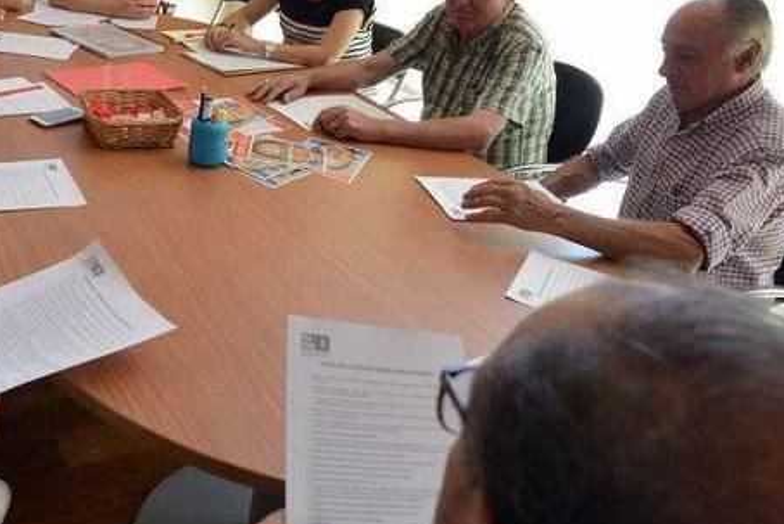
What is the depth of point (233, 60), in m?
2.842
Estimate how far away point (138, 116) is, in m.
1.989
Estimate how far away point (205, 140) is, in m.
1.950
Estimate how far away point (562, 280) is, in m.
1.618
